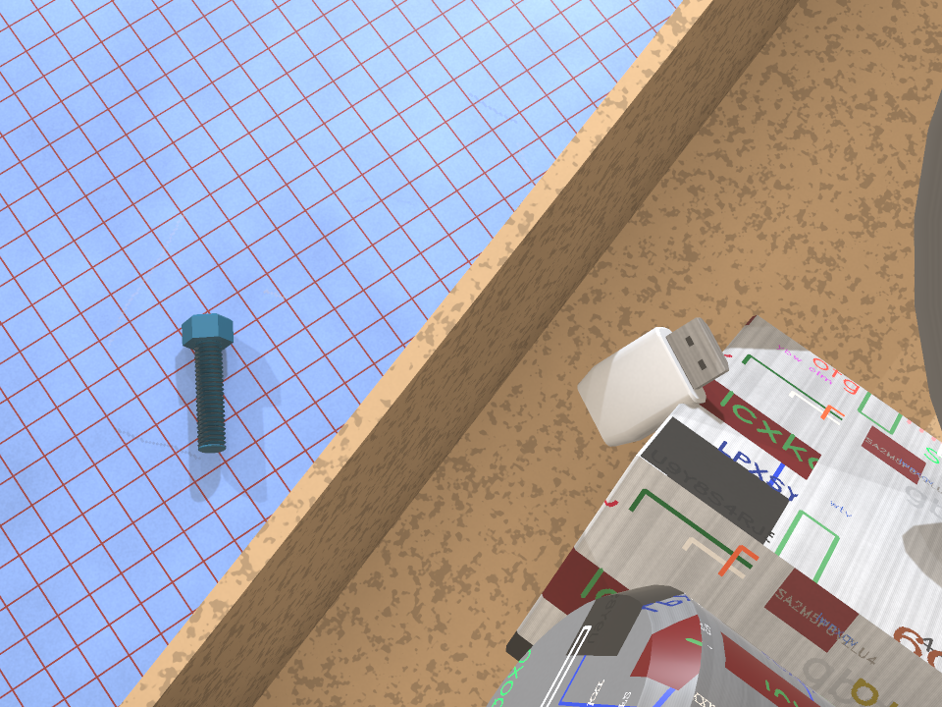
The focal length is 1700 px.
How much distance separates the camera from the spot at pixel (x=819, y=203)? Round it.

50 cm

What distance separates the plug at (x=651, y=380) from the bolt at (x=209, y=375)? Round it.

14 cm

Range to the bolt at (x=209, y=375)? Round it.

47 cm

